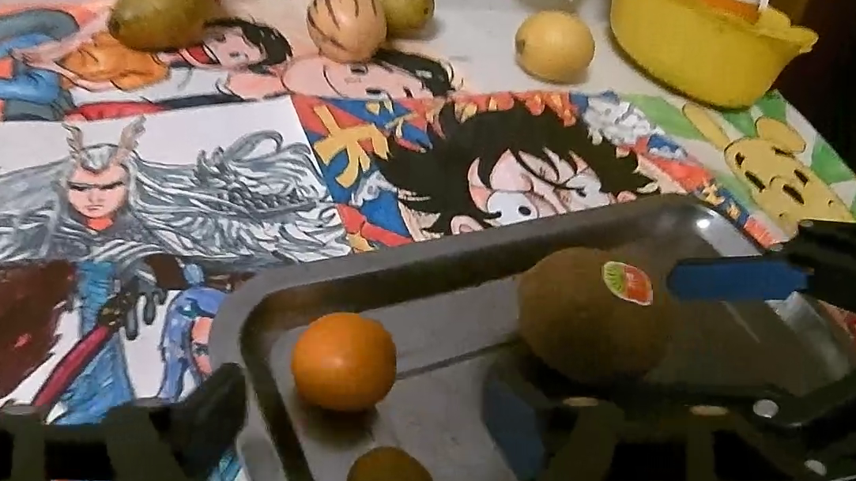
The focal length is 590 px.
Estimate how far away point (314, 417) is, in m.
0.20
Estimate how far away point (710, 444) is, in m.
0.08
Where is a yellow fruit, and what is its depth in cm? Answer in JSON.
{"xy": [554, 43], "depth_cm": 39.6}
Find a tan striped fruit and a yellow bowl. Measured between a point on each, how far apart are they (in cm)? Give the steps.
Tan striped fruit: at (343, 19), depth ≈ 35.7 cm
Yellow bowl: at (707, 54), depth ≈ 40.8 cm
Offset in the image plane ≈ 29.7 cm
Depth offset = 40.8 - 35.7 = 5.1 cm
Distance = √(offset in the image plane² + depth offset²) = √(29.7² + 5.1²) = 30.1 cm
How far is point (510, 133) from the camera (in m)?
0.35
